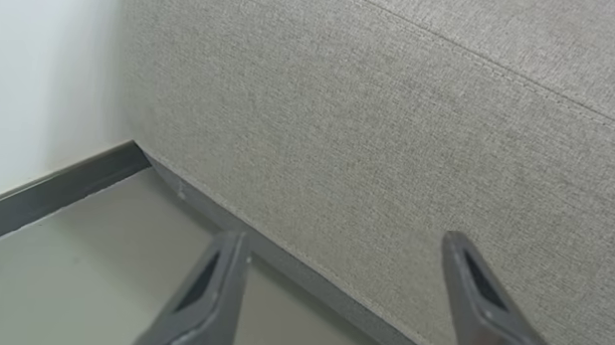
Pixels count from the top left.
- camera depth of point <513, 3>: 31.2 cm
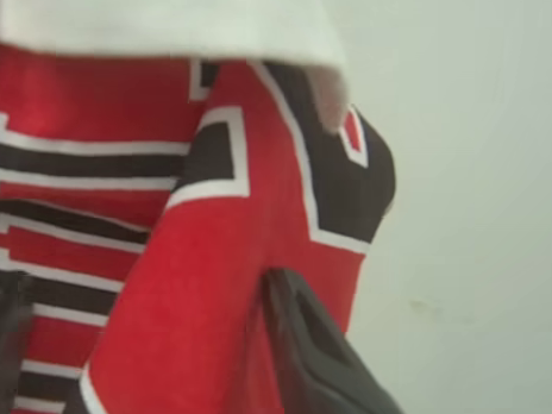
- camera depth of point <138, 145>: 10.6 cm
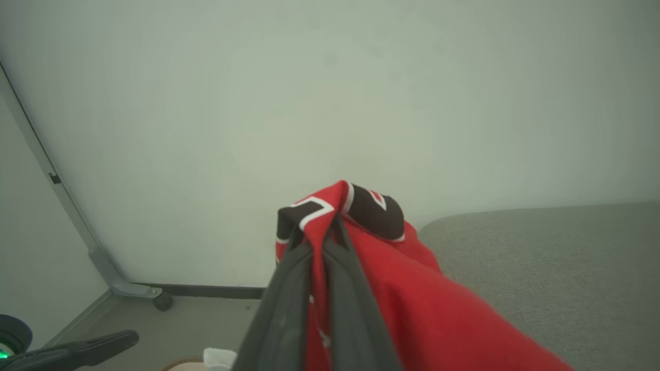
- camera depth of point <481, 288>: 33.3 cm
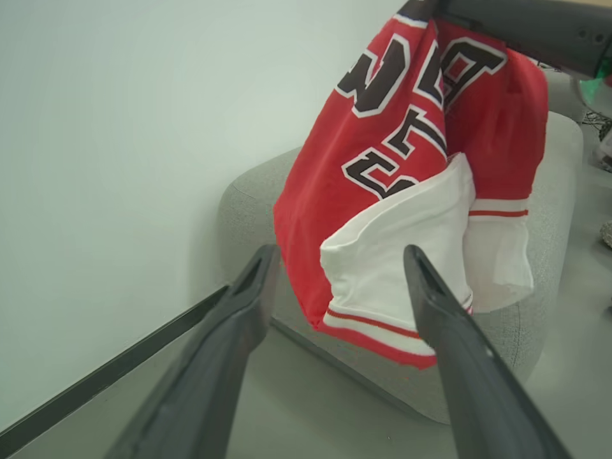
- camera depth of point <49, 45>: 38.7 cm
